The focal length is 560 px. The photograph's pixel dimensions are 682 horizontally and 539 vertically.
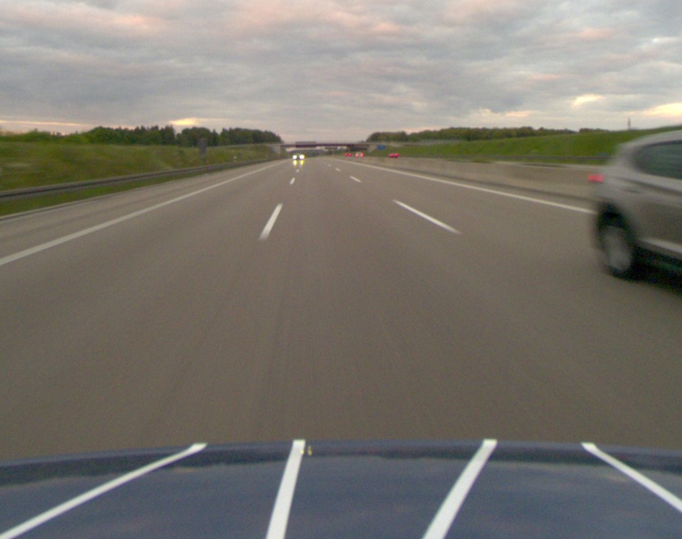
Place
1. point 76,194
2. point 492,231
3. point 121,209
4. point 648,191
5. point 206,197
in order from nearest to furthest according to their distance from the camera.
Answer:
point 648,191 < point 492,231 < point 121,209 < point 76,194 < point 206,197

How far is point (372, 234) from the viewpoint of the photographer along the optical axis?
11.3 meters

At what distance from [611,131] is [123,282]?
65.5 metres

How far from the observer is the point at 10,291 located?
7130 mm

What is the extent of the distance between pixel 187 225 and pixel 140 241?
238 centimetres

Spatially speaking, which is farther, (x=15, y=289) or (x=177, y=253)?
(x=177, y=253)

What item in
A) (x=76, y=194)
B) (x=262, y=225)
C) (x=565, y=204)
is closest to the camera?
(x=565, y=204)

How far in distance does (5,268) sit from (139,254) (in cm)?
204

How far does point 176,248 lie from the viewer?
10163 mm

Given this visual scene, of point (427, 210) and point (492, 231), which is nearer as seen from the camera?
point (492, 231)

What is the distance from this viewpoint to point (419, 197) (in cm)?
1911

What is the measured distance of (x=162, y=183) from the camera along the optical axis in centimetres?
3074

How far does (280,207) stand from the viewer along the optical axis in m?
16.8

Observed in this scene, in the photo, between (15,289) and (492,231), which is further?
(492,231)

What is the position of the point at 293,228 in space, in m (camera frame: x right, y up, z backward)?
(-1.10, 0.91, -12.32)

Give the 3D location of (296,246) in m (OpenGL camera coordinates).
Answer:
(-0.84, 0.43, -10.06)

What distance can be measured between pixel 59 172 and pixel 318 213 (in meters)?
15.8

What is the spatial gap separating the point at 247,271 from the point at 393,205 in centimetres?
899

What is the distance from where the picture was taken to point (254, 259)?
891 centimetres

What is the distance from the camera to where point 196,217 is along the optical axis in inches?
582

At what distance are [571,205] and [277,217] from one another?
823cm

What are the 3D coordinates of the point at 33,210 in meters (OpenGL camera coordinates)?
(-9.67, 1.79, -16.93)

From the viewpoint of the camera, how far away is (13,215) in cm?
1584
